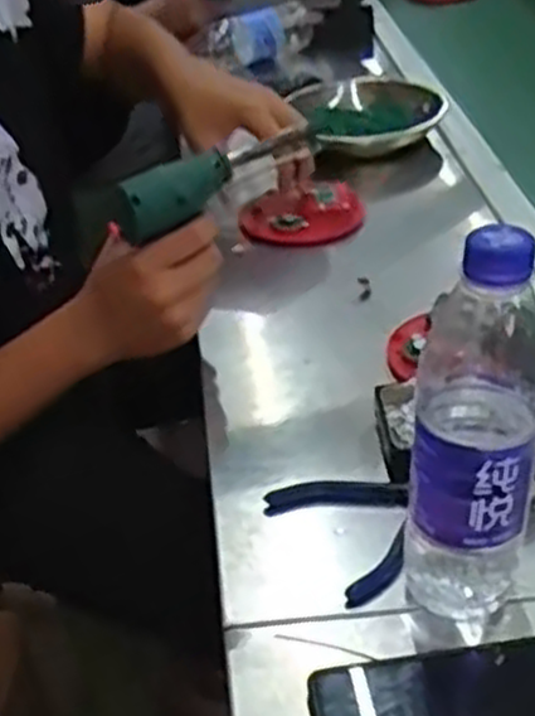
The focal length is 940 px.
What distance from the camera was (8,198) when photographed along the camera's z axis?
2.900 ft

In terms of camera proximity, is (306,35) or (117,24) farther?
(306,35)

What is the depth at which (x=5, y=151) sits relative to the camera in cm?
86.2

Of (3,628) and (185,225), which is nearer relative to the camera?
(185,225)

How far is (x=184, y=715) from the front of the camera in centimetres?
122.3

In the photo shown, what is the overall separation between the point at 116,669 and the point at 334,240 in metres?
0.644

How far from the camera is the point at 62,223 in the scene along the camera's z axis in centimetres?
99.6

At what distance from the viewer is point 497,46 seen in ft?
5.582

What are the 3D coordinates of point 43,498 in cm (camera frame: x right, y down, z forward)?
(-20.2, 12.6, 83.0)

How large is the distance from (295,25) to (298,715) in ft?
3.843

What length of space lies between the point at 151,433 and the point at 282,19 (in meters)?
0.832

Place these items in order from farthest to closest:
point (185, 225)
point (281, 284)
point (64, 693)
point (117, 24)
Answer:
point (64, 693), point (117, 24), point (281, 284), point (185, 225)

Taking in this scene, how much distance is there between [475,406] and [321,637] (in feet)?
0.509

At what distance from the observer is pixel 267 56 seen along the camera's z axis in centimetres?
142.4

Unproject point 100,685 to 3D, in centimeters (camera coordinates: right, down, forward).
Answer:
(-22.3, 43.6, 121.5)

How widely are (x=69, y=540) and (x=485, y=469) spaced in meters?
0.490

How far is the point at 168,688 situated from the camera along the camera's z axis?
1220 mm

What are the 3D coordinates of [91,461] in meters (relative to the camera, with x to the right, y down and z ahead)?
(-0.156, 0.092, 0.818)

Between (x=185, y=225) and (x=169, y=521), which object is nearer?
(x=185, y=225)

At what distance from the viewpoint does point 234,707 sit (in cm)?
49.7

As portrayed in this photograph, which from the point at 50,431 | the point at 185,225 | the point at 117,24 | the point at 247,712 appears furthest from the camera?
the point at 117,24

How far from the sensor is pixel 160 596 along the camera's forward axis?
95.5 cm

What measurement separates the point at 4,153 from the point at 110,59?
33.2 centimetres
